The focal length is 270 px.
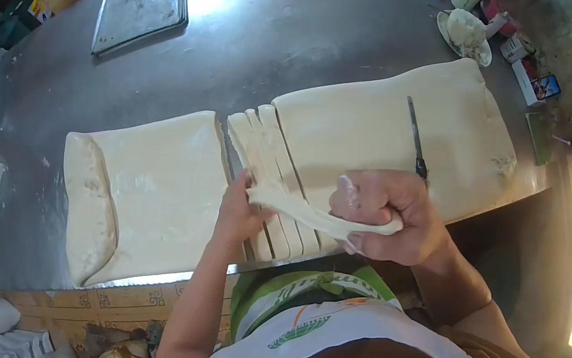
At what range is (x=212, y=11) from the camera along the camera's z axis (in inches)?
27.37

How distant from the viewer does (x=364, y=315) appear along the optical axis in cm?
21.9

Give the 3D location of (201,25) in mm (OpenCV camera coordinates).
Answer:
(-240, -467, 687)

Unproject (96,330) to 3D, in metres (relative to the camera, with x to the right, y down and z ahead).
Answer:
(-1.258, 0.993, 1.256)

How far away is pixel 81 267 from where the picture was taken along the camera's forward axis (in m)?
0.52

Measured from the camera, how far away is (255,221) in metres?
0.54

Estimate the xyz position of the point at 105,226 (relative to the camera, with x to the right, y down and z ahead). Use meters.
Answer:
(-0.438, 0.108, 0.542)

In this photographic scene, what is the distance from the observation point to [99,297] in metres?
1.31

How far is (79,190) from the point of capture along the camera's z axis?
54.3cm

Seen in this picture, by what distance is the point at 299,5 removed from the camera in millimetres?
678

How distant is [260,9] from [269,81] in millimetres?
253

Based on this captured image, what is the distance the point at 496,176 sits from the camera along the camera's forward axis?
65.1cm

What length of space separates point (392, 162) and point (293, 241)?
299 mm

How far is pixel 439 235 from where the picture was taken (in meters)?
0.23
